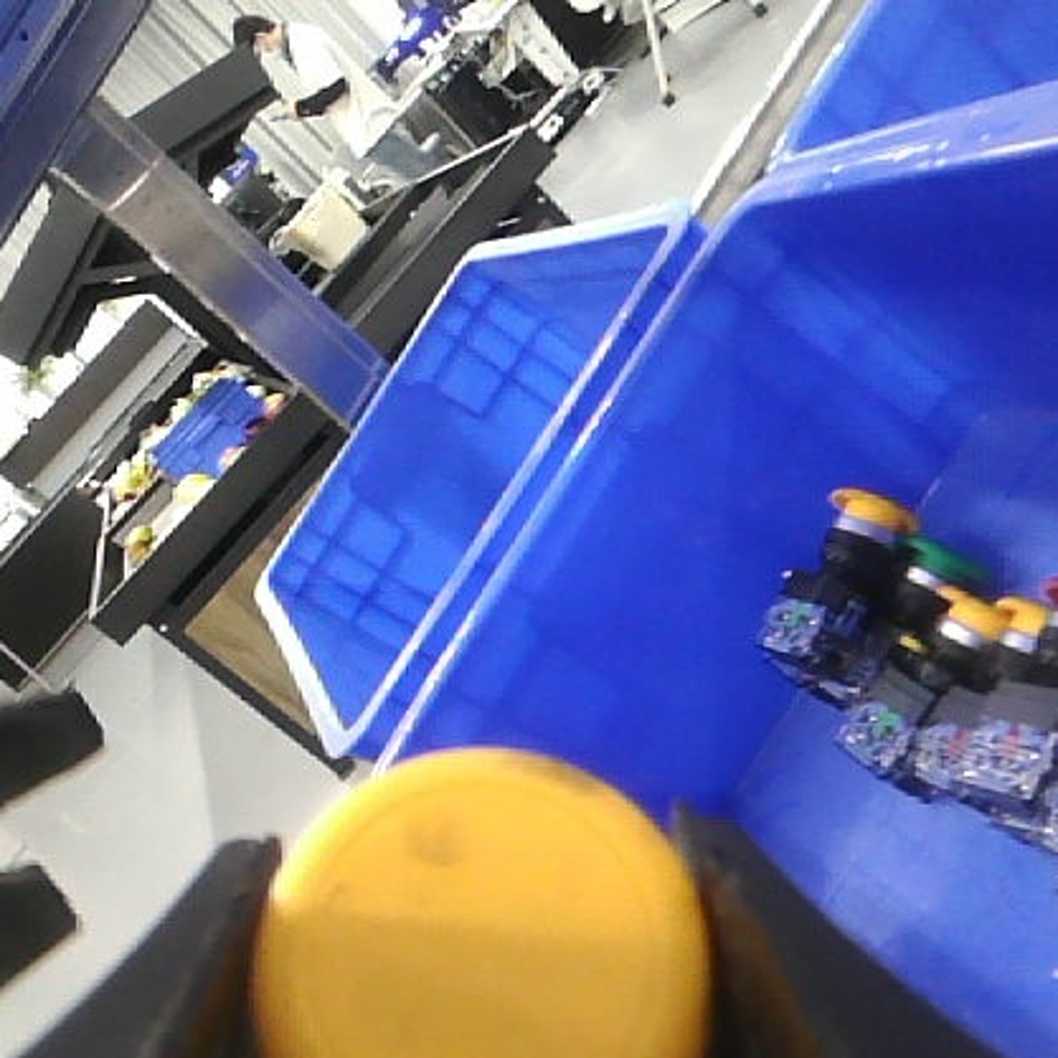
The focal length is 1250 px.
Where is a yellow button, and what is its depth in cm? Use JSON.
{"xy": [480, 965], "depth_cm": 9.6}
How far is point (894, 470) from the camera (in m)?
0.582
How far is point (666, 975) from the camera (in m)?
0.097
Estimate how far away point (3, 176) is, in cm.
87.3
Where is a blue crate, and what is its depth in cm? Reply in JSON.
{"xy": [521, 348], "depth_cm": 100.1}
